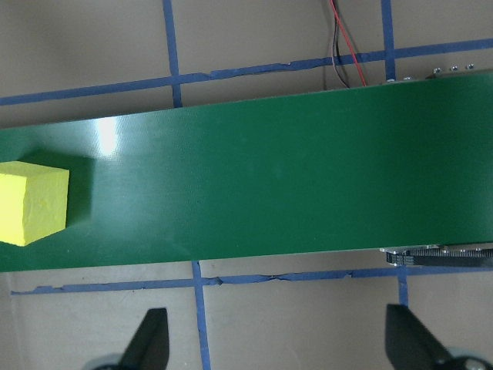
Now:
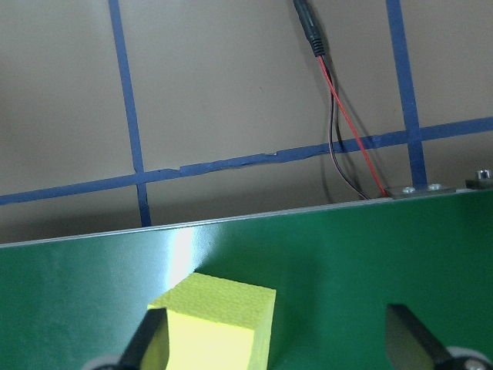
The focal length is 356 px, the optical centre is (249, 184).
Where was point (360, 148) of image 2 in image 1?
[354, 61]
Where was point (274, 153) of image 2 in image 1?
[288, 63]
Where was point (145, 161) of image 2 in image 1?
[181, 67]
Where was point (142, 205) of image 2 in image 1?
[176, 102]
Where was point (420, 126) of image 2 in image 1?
[395, 47]
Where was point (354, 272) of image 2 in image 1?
[353, 134]
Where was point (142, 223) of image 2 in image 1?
hidden
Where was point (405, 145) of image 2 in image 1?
[383, 61]
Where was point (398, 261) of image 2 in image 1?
[382, 126]
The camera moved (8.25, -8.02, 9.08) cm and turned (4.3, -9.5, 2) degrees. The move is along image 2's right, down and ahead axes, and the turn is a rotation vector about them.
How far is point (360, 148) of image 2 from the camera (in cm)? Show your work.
In image 1: (354, 61)
Lens distortion: small
Without the rotation = (354, 61) rotated by (-4.3, 9.5, -2) degrees = (414, 79)
Disparity in y = 79 − 148 = -69 px
Pixels from centre = 79 − 184 = -105 px
Depth = (focal length × move down − pixels from centre × move ahead) ÷ disparity = (356 × (-8.02) − (-105) × 9.08) ÷ (-69) = (-2855.12 − (-953.4)) ÷ (-69) = -1901.72 ÷ (-69) = 27.6 cm
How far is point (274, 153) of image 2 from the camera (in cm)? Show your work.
In image 1: (288, 63)
Lens distortion: small
Without the rotation = (288, 63) rotated by (-4.3, 9.5, -2) degrees = (344, 87)
Disparity in x = 344 − 274 = 70 px
Pixels from centre = 344 − 249 = 95 px
Depth = (focal length × move right − pixels from centre × move ahead) ÷ disparity = (356 × 8.25 − 95 × 9.08) ÷ 70 = (2937 − 862.6) ÷ 70 = 2074.4 ÷ 70 = 29.6 cm
